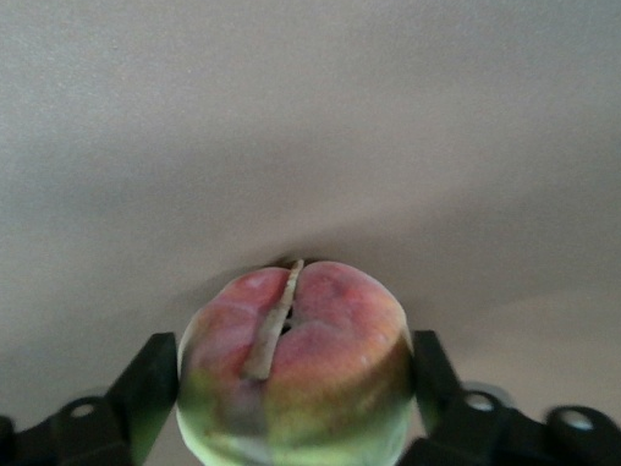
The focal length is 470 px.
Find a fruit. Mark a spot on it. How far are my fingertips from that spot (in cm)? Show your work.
Where the fingertips would meet: at (294, 346), depth ≈ 16.4 cm
Fruit: at (329, 404), depth ≈ 12.5 cm
Ahead = object depth − fingertip depth = 12.5 − 16.4 = -3.9 cm
Right of the fingertips ≈ 1.2 cm
Down from the fingertips ≈ 0.1 cm
Distance = √(ahead² + right² + down²) = √((-3.9)² + 1.2² + 0.1²) = 4.1 cm
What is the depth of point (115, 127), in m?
0.17
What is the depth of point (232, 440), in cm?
12.5
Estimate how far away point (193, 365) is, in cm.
13.8
